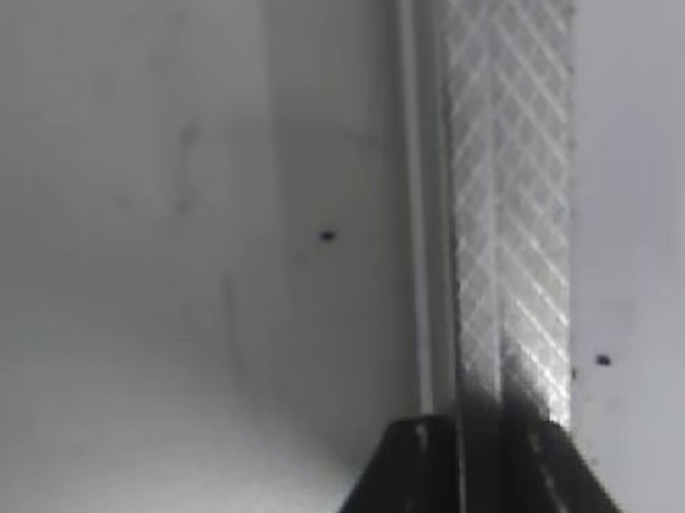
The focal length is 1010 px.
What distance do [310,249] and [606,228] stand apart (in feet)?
0.117

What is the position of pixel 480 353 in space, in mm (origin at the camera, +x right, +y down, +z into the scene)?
(16, 11, 113)

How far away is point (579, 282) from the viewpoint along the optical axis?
0.121 m

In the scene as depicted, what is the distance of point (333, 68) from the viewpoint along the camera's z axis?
0.109 metres

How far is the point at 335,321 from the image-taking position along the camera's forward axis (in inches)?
4.68

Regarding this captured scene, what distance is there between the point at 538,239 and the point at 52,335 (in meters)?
0.054

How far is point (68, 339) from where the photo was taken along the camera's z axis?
114mm

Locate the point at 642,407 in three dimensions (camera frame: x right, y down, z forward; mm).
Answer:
(39, 20, 129)

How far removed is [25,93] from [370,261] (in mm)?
41

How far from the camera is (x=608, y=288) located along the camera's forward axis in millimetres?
122

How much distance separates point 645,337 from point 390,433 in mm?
35

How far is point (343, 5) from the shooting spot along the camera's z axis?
0.108 metres

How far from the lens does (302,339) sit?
119mm

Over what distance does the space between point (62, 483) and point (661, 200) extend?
7.8 cm

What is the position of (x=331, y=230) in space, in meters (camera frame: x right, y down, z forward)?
(-0.001, -0.003, 0.115)

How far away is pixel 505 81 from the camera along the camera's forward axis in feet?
0.349

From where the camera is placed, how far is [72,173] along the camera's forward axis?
10.8 centimetres

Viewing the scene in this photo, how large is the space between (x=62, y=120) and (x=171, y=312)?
0.024 m
